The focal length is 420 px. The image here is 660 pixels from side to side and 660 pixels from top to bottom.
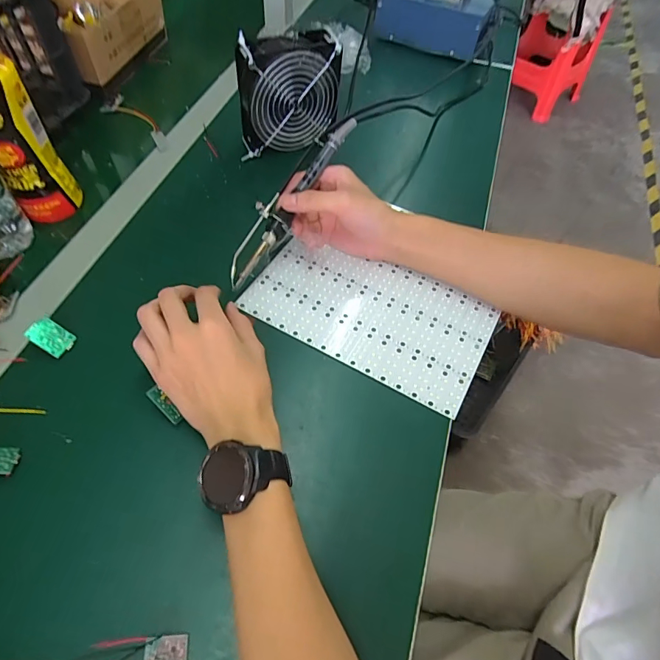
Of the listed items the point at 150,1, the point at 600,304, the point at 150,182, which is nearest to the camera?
the point at 600,304

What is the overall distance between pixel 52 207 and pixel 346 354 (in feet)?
1.253

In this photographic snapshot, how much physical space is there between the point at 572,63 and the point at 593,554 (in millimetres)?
2552

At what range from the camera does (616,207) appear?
191.0 cm

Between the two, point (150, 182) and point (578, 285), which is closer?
point (578, 285)

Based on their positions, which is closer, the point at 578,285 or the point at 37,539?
the point at 37,539

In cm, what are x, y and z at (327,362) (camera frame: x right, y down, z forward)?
(-0.4, 3.3, 39.7)

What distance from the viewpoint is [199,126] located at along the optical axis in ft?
1.968

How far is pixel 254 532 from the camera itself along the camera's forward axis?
0.847 feet

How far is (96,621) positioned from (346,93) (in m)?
0.720

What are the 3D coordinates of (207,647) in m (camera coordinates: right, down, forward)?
(-0.083, 0.214, 0.263)

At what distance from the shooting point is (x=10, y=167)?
16.92 inches

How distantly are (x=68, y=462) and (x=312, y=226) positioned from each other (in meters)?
0.325

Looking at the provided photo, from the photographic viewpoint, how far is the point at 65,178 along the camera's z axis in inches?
18.69

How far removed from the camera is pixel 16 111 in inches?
15.82

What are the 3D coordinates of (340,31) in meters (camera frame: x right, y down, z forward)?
(0.013, -0.488, 0.726)

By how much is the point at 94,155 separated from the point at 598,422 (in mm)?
1423

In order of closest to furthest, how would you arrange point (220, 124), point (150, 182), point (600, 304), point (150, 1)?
point (600, 304) → point (150, 182) → point (220, 124) → point (150, 1)

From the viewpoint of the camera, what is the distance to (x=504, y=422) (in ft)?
3.977

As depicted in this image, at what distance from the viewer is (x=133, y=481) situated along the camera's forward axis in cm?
31.6

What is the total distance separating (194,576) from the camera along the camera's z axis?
0.943 feet

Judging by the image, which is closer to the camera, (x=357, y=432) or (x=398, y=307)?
(x=357, y=432)

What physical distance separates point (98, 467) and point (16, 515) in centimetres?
6.2
